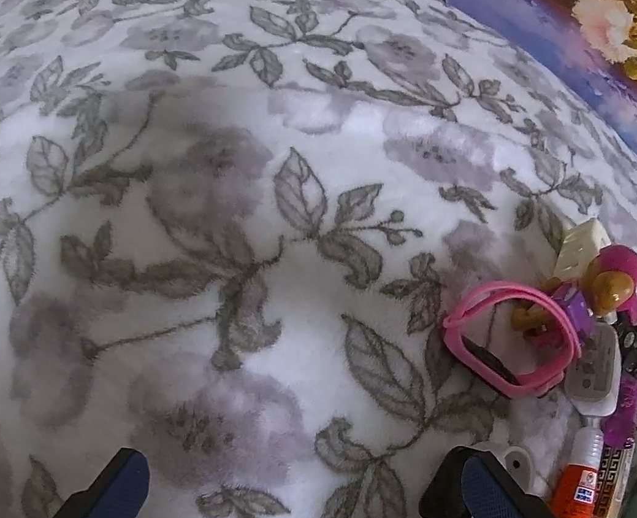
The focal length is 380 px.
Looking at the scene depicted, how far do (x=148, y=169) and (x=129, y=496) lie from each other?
0.151 m

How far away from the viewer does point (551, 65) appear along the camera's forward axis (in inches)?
12.22

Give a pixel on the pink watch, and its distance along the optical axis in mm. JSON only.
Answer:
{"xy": [511, 339], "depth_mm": 175}

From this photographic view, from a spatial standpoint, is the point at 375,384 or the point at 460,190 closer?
the point at 375,384

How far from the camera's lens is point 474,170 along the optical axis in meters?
0.217

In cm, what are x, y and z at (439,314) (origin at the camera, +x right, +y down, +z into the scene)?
(5.8, 2.5, 17.2)

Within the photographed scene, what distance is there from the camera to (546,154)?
0.223m

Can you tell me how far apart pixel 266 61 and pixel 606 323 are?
0.818 ft

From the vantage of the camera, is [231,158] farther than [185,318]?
Yes

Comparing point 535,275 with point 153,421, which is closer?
point 153,421

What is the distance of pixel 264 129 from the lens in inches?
7.71

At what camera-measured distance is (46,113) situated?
0.593 feet

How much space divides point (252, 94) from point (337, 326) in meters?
0.134

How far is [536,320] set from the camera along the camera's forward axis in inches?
6.52

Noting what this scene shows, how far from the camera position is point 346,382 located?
0.151 metres

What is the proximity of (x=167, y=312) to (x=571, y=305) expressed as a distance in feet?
0.598

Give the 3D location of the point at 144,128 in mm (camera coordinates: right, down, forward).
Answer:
(-93, -76, 184)

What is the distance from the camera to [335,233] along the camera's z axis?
0.178m
